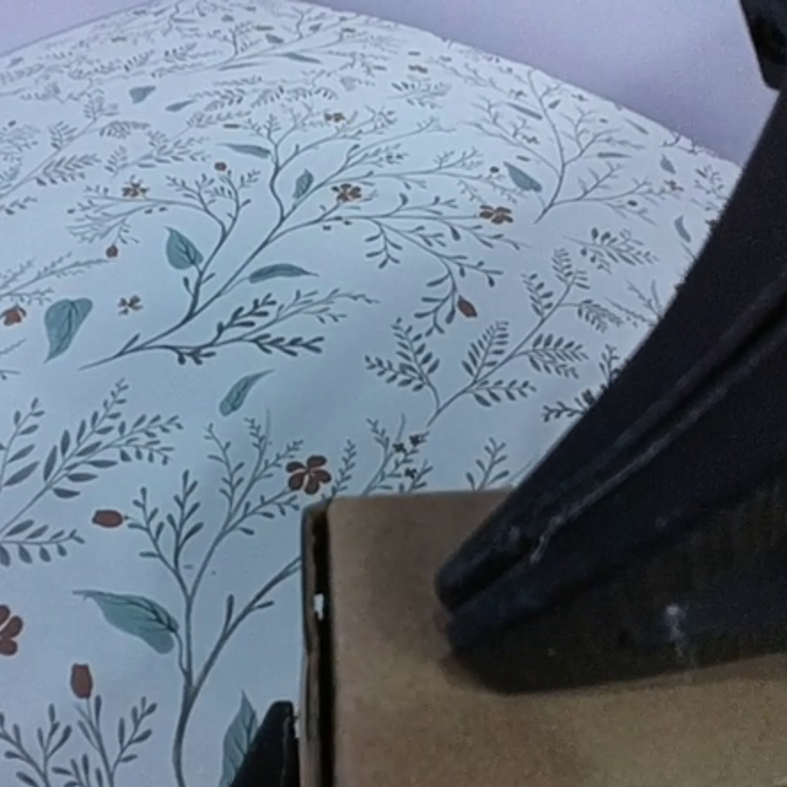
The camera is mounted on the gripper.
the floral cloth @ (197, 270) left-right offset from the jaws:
0.055 m to the left
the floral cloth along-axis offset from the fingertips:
0.181 m
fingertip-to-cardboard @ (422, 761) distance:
0.045 m
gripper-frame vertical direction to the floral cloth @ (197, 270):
up
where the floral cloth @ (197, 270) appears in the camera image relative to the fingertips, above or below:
above
